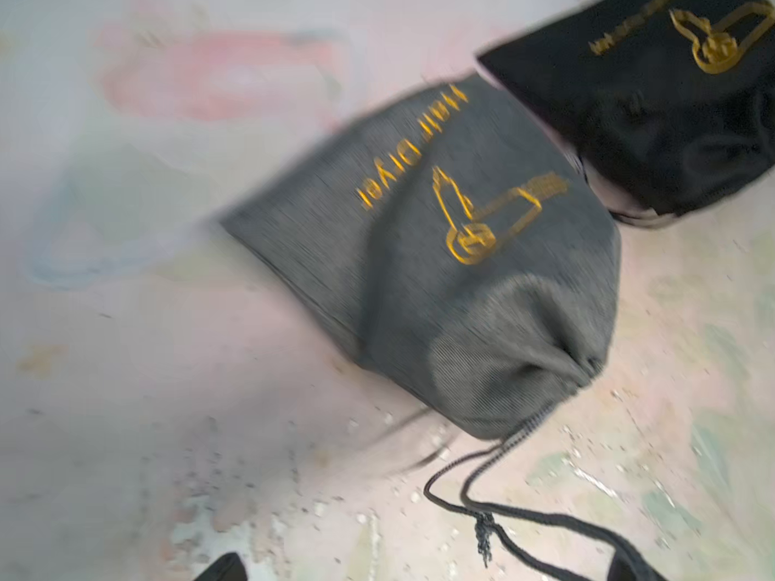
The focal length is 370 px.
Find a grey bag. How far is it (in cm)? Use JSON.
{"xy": [435, 232], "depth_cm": 19.5}
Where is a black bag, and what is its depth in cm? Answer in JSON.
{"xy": [666, 79], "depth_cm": 24.0}
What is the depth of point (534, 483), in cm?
24.4
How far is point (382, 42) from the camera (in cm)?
30.0
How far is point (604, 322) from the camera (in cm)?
17.8
